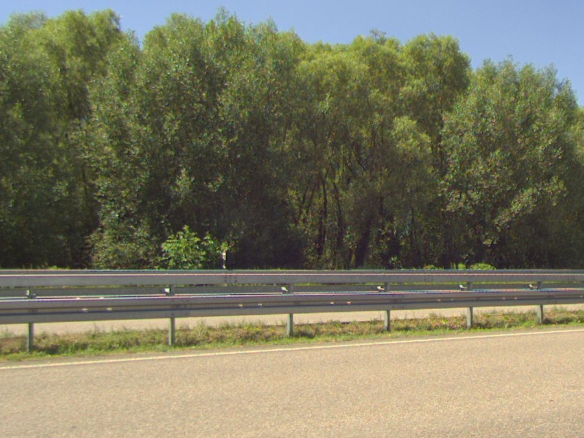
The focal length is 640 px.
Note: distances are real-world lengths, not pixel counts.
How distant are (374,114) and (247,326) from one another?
91.0 ft

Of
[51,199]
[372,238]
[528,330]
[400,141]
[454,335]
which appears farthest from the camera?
[372,238]

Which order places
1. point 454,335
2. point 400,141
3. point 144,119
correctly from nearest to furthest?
point 454,335 → point 144,119 → point 400,141

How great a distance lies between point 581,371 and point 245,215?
73.1 feet

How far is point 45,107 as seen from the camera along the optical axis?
2730cm

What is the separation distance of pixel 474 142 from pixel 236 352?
95.0 ft

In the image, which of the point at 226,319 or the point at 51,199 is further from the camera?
the point at 51,199

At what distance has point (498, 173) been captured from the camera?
33.3 metres

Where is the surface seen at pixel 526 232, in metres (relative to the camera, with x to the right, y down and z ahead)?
(13.42, 0.72, 35.18)

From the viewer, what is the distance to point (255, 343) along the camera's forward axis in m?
9.46

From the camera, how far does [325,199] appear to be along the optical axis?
44.9 m

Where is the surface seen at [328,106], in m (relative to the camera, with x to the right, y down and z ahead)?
(2.11, -5.95, 35.38)

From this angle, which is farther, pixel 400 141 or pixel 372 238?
pixel 372 238

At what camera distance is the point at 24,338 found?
9.61m

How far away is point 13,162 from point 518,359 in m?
23.8

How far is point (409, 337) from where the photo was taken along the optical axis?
10086 mm

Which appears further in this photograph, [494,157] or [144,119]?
[494,157]

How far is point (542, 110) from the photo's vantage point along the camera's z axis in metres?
33.5

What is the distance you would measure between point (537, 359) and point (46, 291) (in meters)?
7.05

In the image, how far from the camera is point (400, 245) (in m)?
41.7

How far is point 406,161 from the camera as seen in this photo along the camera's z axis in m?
41.1

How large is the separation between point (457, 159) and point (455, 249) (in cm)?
501

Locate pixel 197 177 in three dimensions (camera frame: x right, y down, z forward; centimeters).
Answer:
(-431, -183, 3043)
